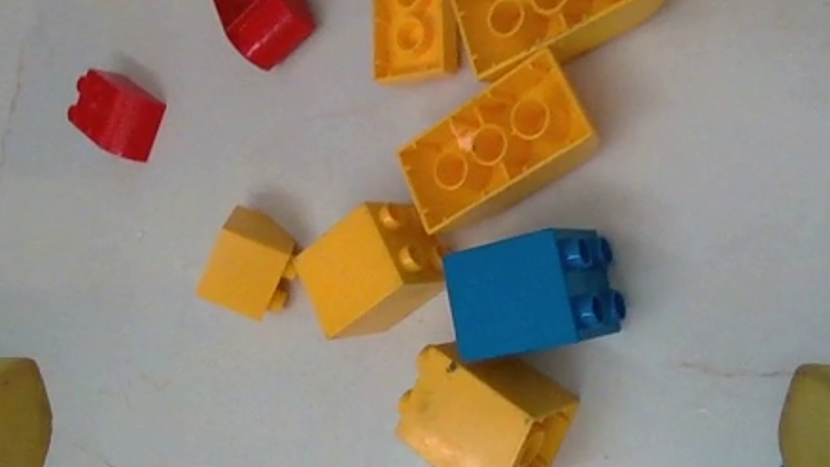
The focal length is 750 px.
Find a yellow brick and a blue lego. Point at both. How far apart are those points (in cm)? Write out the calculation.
Yellow brick: pixel (486, 424), depth ≈ 21.0 cm
Blue lego: pixel (532, 292), depth ≈ 20.7 cm
Gap in the image plane ≈ 4.0 cm
Depth gap = 21.0 - 20.7 = 0.3 cm
Straight-line distance = √(gap in the image plane² + depth gap²) = √(4.0² + 0.3²) = 4.0 cm
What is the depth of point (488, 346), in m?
0.213
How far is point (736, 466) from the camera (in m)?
0.199
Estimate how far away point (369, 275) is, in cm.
24.2
